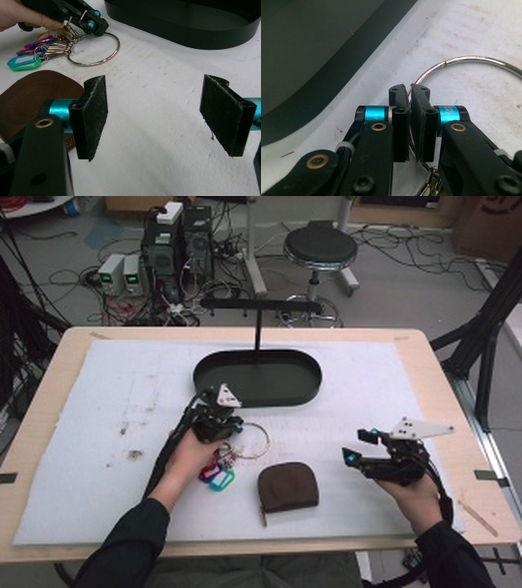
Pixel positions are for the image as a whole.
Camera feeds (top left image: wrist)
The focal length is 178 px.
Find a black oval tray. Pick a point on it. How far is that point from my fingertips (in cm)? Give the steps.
Where the fingertips would meet: at (153, 111), depth ≈ 11.2 cm
Black oval tray: at (196, 34), depth ≈ 23.7 cm
Ahead = object depth − fingertip depth = 23.7 − 11.2 = 12.5 cm
Right of the fingertips ≈ 6.7 cm
Down from the fingertips ≈ -9.4 cm
Straight-line distance = √(ahead² + right² + down²) = √(12.5² + 6.7² + (-9.4)²) = 17.0 cm
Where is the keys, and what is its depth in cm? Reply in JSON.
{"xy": [45, 46], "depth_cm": 27.7}
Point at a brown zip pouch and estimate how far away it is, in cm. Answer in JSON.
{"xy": [29, 98], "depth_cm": 18.0}
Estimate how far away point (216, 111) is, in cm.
9.5
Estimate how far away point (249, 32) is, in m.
0.240
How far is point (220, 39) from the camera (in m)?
0.234
